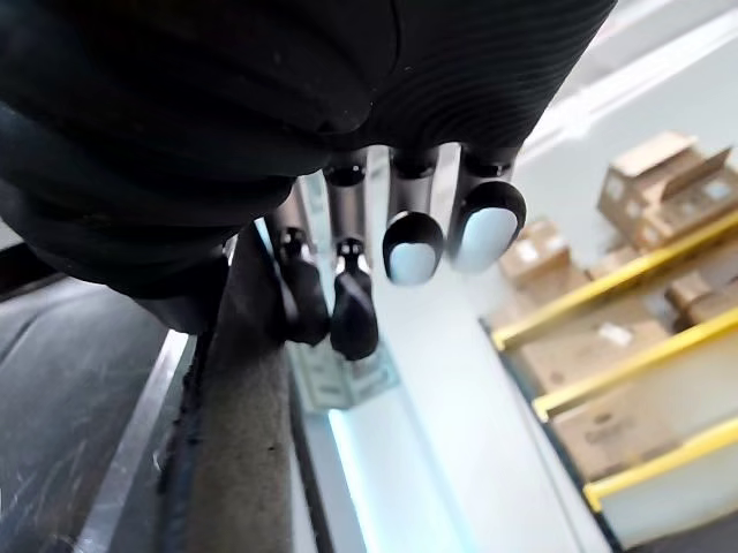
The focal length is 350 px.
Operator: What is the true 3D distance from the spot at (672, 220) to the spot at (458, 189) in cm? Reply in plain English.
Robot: ~142.3 cm
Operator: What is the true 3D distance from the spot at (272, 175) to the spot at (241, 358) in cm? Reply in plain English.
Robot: ~4.8 cm
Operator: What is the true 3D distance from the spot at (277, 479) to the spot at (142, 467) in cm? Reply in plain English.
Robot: ~3.3 cm
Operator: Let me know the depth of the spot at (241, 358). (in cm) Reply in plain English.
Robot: Estimated at 8.8 cm.
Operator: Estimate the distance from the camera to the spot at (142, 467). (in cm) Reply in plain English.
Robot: Its depth is about 8.3 cm.
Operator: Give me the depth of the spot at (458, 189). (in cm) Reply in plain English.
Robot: That's 10.9 cm.
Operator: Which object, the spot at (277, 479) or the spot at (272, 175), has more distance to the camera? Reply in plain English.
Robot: The spot at (277, 479), it's more distant.
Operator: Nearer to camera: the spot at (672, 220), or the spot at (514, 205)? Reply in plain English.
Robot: It looks like the spot at (514, 205) is nearer.
